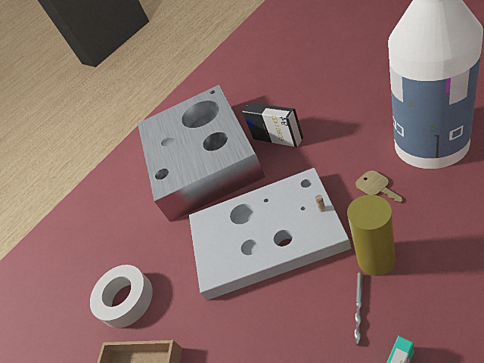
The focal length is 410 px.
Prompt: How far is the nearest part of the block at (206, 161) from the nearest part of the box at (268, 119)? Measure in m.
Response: 0.008 metres

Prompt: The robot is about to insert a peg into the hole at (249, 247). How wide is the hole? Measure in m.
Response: 0.017 metres

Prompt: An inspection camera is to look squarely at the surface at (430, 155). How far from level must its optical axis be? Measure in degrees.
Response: 0 deg

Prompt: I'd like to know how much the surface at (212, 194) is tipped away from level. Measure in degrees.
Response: 90 deg

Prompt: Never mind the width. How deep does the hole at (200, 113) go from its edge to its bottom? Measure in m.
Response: 0.022 metres

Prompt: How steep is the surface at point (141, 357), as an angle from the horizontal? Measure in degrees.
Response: 0 deg

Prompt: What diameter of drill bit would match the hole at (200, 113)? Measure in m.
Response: 0.050 metres

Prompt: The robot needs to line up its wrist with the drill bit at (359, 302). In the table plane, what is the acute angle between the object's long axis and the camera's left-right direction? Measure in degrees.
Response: 78 deg

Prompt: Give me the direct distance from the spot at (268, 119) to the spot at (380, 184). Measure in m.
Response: 0.142 metres

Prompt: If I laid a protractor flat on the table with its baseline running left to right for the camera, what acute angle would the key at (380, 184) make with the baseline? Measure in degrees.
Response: 54 deg

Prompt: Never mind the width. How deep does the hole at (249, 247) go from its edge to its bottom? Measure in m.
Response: 0.007 metres

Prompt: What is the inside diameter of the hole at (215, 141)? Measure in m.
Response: 0.030 metres

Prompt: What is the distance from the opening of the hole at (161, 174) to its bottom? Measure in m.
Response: 0.010 metres

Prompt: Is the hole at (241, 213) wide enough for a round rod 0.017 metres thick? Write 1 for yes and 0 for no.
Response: 1

